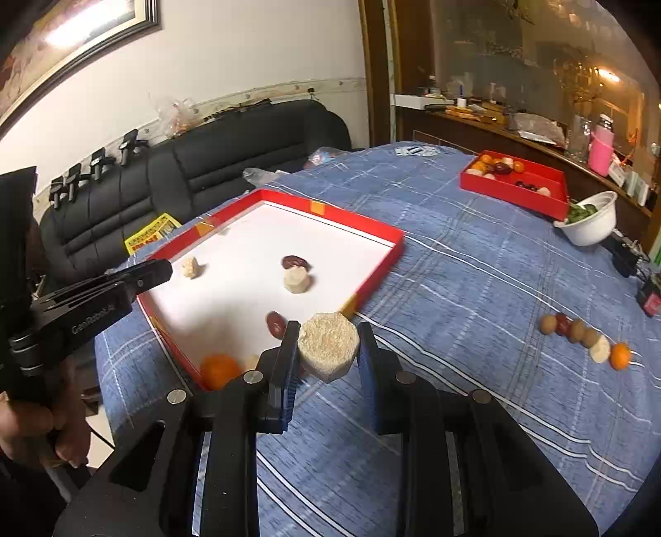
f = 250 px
Query: which one is more distant the point at [459, 264] or the orange seen at [218, 371]
Result: The point at [459, 264] is further away.
Query: Guess how far the point at [139, 419] is from the lens. (Unit: meters)
Result: The depth is 0.049 metres.
Query: Camera-to-point at [438, 364] range? (Unit: meters)
Result: 0.191 metres.
Query: What distance separates the point at [118, 250] from the camera? (Unit: meters)
Result: The point at [118, 250] sits about 0.896 metres away.
Query: Along the viewing direction, how far away is the point at [258, 447]? (Unit: meters)
Result: Its depth is about 0.150 metres.
Query: Compute the depth of the point at [281, 60] in camera coordinates. (Unit: meters)
Result: Around 1.079 metres.
Query: Estimate how far from the lens the point at [338, 126] is. (Unit: meters)
Result: Roughly 1.242 metres from the viewpoint.
